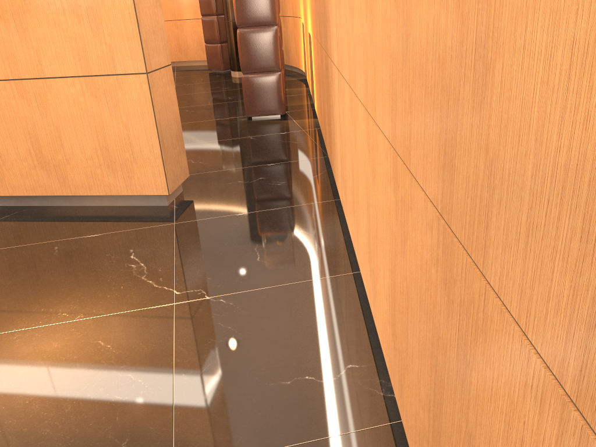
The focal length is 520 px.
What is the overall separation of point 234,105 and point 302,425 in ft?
18.6

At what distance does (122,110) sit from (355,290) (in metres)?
2.00

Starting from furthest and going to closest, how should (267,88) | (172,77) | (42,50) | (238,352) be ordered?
(267,88) → (172,77) → (42,50) → (238,352)

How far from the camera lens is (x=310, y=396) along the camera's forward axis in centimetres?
189

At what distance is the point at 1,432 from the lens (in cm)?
182

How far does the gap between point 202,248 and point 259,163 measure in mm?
1594

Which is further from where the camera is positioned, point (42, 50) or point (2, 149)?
point (2, 149)

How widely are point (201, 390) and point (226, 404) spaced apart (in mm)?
132

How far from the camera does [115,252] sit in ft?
10.1

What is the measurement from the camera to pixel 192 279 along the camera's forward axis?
107 inches

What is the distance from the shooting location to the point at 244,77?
19.1 feet

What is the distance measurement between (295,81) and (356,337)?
680cm

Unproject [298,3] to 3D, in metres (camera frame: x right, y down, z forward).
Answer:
(0.01, -3.51, 8.22)

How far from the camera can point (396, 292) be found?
1.55m

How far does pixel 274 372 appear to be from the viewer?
2.01 m

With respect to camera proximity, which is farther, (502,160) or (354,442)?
(354,442)

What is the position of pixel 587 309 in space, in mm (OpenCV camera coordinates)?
(284, 85, 506)

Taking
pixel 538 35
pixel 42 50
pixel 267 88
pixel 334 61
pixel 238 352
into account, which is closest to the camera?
pixel 538 35

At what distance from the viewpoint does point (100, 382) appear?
6.67 feet

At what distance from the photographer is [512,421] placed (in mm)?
717

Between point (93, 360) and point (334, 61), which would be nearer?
point (93, 360)

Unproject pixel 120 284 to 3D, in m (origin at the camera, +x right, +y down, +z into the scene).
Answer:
(-0.94, 0.32, 2.72)

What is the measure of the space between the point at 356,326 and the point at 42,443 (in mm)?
1266
